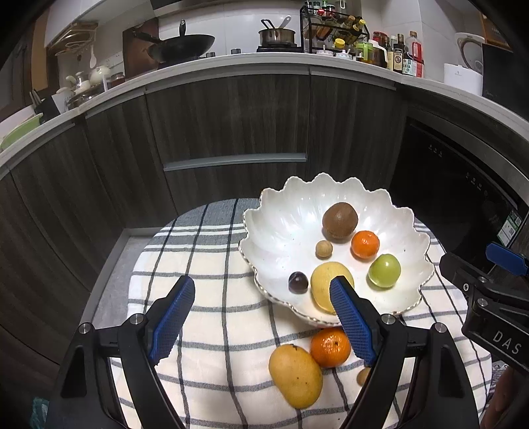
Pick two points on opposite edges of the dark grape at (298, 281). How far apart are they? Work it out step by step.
True size ≈ 3.0 cm
Edge pixels: (298, 271), (298, 294)
Size in the image = 294 - 271 = 23 px
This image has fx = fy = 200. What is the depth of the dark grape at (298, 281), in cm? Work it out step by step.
Depth = focal length * true size / size in the image = 200 * 3.0 / 23 = 26.1 cm
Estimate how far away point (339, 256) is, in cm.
30.4
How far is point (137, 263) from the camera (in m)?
0.312
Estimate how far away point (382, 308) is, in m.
0.218
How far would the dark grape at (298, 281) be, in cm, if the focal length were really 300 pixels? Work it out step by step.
Depth = focal length * true size / size in the image = 300 * 3.0 / 23 = 39.1 cm
